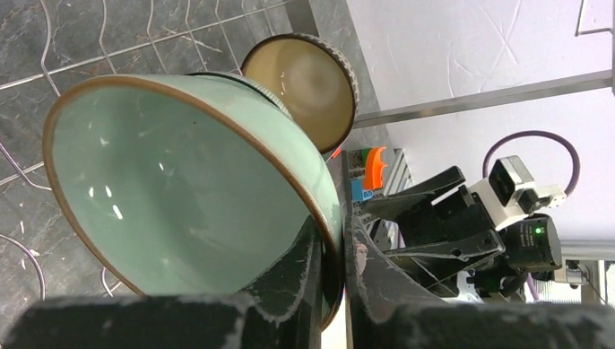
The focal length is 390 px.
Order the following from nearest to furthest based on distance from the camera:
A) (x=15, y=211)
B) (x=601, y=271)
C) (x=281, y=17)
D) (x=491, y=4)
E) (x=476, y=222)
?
(x=15, y=211) < (x=476, y=222) < (x=281, y=17) < (x=491, y=4) < (x=601, y=271)

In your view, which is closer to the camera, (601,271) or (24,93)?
(24,93)

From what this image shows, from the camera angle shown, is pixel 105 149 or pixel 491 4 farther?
pixel 491 4

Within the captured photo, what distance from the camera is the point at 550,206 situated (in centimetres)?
38.4

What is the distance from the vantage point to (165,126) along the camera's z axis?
16.5 cm

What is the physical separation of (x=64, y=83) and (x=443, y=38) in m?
0.59

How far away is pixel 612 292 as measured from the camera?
3.001 ft

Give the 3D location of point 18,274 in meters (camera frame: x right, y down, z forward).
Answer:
(-0.171, 0.060, 0.244)

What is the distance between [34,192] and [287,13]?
361mm

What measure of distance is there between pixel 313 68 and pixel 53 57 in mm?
187

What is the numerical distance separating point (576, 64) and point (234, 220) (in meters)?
0.66

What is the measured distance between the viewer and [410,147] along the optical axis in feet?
2.74

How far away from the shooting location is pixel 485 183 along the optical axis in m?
0.42

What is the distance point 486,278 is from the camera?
49.0cm

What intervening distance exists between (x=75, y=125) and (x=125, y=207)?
4.6 cm

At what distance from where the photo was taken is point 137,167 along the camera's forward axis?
176 mm

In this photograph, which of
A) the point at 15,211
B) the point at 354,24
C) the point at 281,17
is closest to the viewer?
the point at 15,211

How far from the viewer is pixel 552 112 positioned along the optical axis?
660 mm

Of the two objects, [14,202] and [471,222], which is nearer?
[14,202]

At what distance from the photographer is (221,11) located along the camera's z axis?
402 mm

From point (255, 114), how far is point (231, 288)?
9.5 centimetres

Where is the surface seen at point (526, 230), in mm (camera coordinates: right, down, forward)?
(255, 65, 429)

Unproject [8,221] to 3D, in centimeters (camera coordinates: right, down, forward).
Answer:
(-17.5, 2.7, 24.2)
